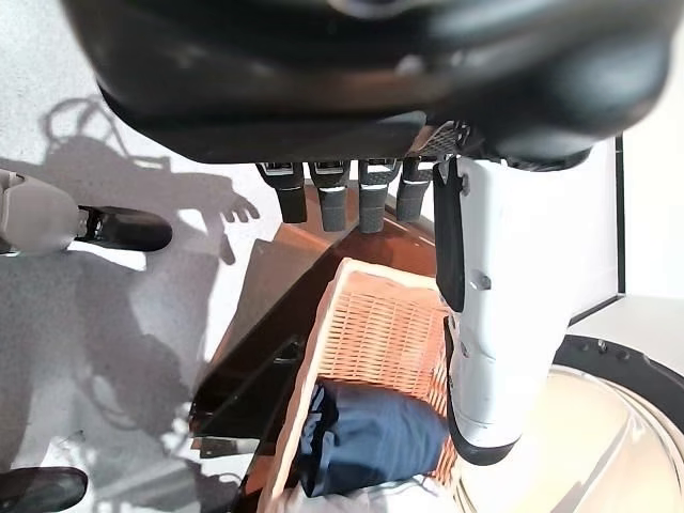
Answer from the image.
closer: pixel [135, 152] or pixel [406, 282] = pixel [406, 282]
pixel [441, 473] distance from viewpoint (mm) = 402
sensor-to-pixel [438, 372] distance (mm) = 425
